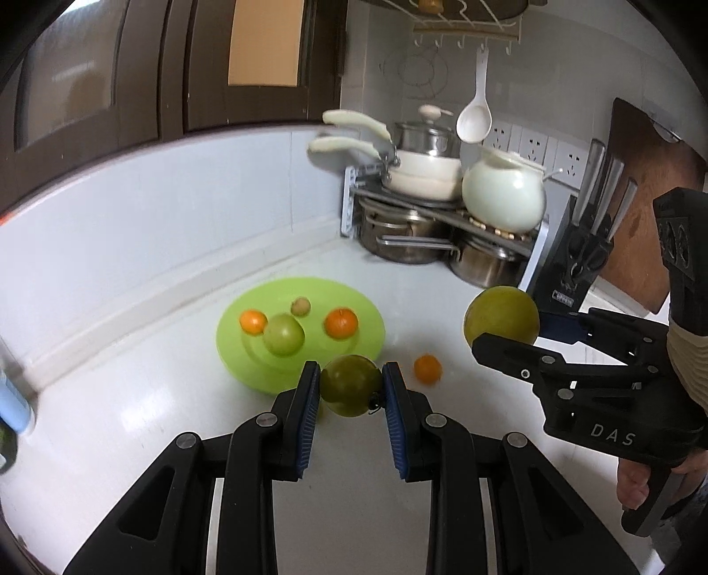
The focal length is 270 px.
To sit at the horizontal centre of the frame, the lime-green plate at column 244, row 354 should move right.
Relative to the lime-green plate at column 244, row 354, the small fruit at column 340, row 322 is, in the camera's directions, 11.7 centimeters to the right, 3.9 centimeters up and 2.9 centimeters forward.
